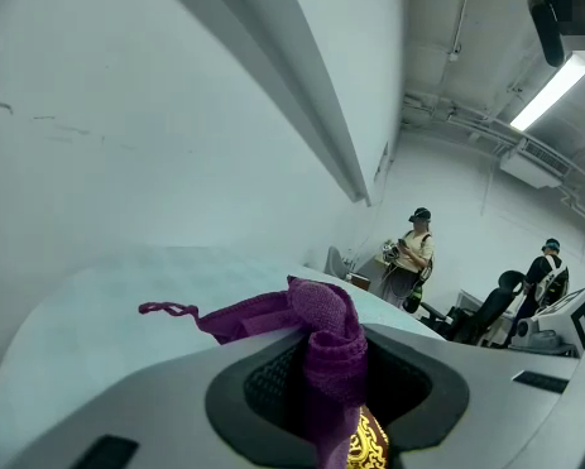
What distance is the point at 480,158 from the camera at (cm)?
~206.3 cm
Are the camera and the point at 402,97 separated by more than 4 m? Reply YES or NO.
NO
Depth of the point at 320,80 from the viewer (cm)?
~59.7 cm
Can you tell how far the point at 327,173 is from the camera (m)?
~1.314 m
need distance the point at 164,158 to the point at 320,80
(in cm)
~59.3 cm
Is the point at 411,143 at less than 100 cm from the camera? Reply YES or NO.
NO
